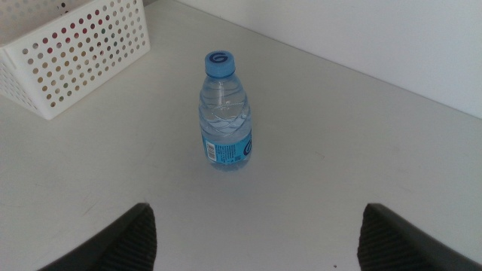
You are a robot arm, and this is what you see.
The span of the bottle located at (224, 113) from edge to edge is 0.06 metres.
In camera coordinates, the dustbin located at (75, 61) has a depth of 0.52 metres.
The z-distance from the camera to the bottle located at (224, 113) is 0.38 metres.
